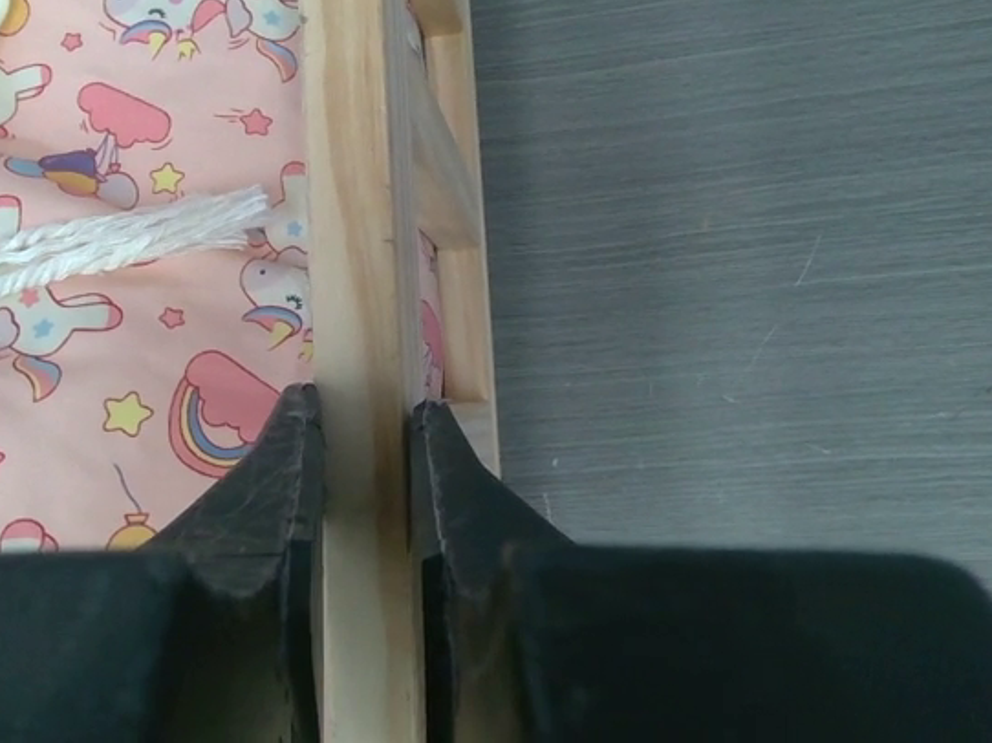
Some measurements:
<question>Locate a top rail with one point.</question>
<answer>(343,139)</answer>
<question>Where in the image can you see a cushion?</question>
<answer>(64,432)</answer>
